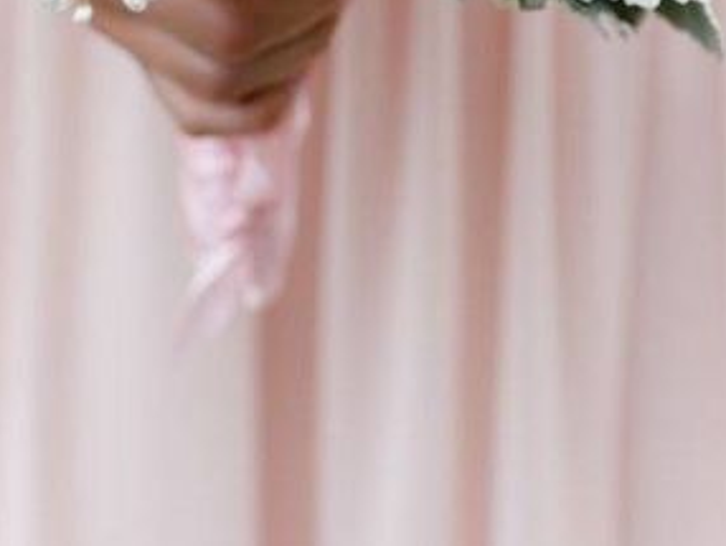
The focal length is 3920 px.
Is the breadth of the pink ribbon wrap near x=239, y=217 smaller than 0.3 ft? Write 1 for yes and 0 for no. 1
